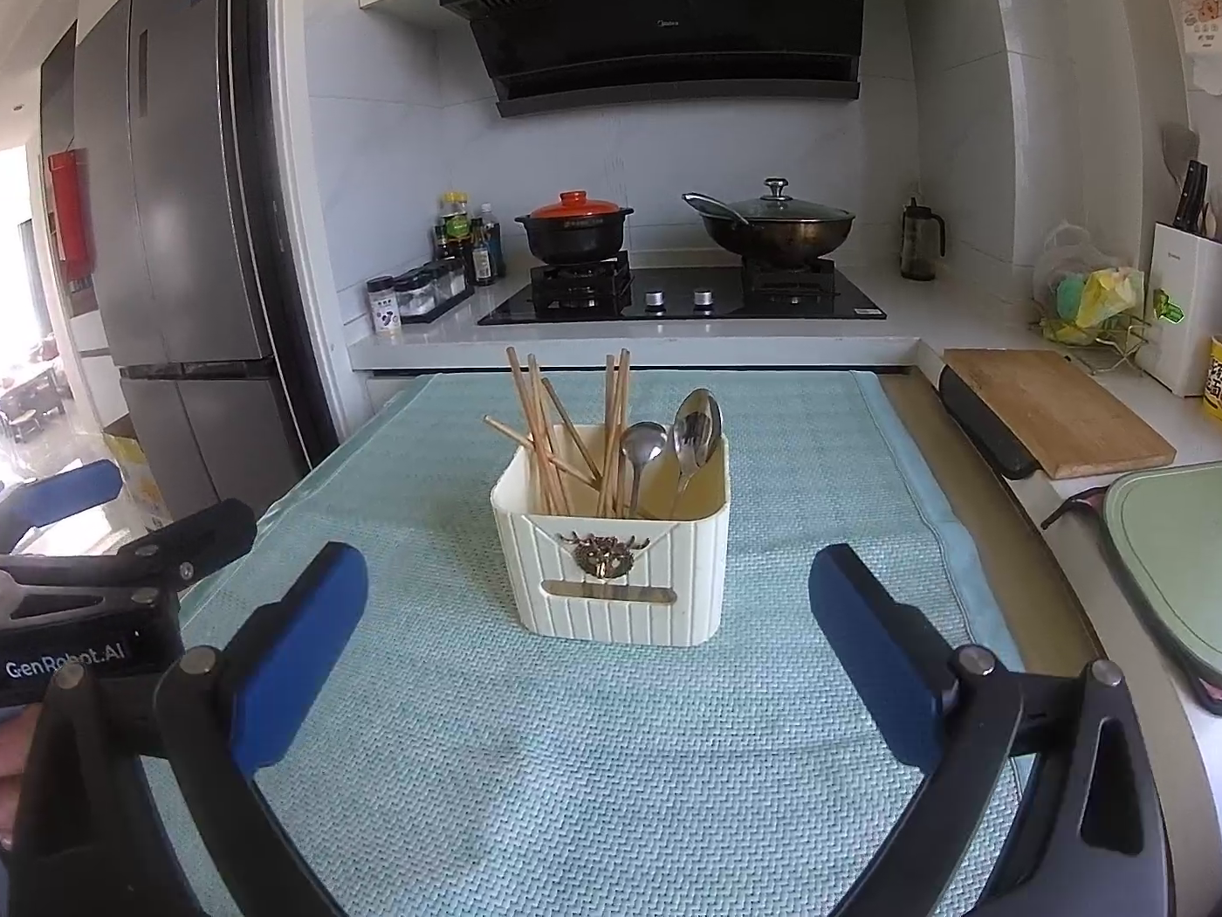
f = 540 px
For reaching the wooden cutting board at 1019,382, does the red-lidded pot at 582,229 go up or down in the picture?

Down

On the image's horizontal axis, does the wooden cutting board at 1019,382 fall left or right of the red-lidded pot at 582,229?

Right

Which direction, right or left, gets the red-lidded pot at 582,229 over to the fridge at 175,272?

Left

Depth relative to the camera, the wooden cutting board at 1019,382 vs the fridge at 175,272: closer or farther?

Closer

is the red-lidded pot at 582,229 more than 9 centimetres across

Yes

